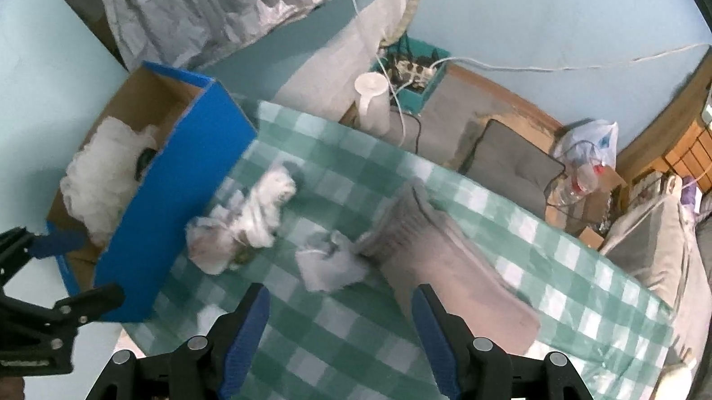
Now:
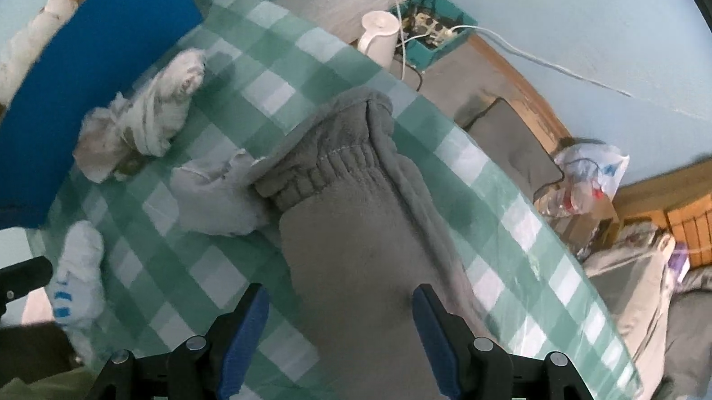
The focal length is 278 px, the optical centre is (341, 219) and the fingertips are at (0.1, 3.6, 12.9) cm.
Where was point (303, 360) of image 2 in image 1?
[407, 356]
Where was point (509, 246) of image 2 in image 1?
[519, 243]
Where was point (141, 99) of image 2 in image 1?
[247, 208]
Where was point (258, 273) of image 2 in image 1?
[368, 309]
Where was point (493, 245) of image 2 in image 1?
[507, 246]
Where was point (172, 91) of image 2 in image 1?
[271, 200]
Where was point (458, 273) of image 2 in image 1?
[490, 271]
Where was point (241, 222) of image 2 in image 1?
[354, 277]
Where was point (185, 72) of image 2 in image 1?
[282, 186]
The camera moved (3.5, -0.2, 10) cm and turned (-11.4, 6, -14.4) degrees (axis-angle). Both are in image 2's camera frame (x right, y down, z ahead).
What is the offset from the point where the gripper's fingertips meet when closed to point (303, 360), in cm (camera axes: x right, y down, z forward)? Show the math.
In image 1: (407, 356)
Lens distortion: too large to triangulate
Depth ≈ 16.5 cm
Right of the camera ≈ -2.5 cm
Down from the camera ≈ 9.4 cm
From the fingertips = (right, down, depth) − fingertips = (-2.5, 9.4, 16.5) − (0.1, 3.6, 12.9) = (-2.6, 5.8, 3.6) cm
Between the fingers? no
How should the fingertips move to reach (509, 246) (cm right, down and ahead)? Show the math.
In image 1: (519, 243)
Lens distortion: too large to triangulate
Depth ≈ 17.2 cm
Right of the camera ≈ 12.1 cm
Down from the camera ≈ 2.0 cm
From the fingertips = (right, down, depth) − fingertips = (12.1, 2.0, 17.2) − (0.1, 3.6, 12.9) = (12.0, -1.6, 4.3) cm
Between the fingers? no
